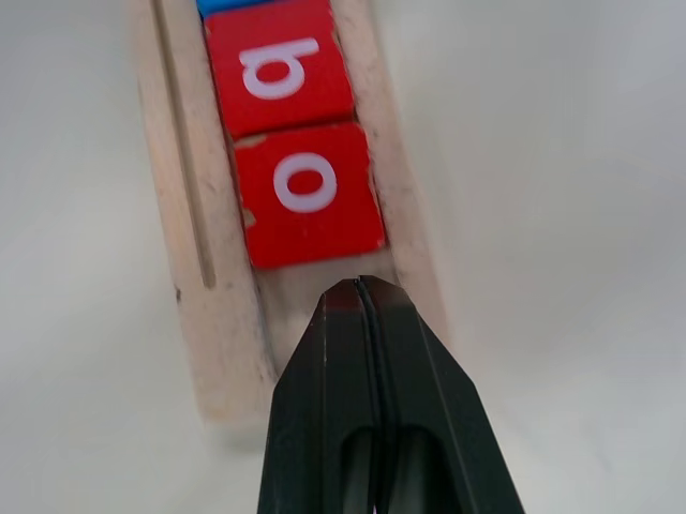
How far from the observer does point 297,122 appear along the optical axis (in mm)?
99

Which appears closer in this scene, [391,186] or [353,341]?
[353,341]

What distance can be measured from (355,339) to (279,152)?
0.050 m

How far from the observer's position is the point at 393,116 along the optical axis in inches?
4.16

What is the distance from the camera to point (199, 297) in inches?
3.87

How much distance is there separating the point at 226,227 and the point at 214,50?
0.140 ft

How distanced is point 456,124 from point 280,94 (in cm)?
5.1

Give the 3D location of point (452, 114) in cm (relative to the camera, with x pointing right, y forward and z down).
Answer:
(3.3, 12.0, -4.1)

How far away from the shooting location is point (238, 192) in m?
0.101

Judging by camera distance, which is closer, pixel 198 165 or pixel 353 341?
pixel 353 341

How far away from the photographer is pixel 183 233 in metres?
0.100

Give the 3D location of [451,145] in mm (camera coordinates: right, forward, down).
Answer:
(32, 119, -32)

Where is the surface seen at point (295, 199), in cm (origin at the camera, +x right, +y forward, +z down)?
(-1.0, 9.7, -1.3)

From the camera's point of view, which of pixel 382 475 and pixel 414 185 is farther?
pixel 414 185

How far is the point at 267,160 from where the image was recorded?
0.321 feet

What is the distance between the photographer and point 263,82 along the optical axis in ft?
0.327

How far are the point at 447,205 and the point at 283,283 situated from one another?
0.050 m

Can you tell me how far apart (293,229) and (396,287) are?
0.027 meters

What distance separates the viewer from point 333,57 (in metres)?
0.100

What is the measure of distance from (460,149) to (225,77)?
65mm

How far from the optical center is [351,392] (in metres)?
0.060
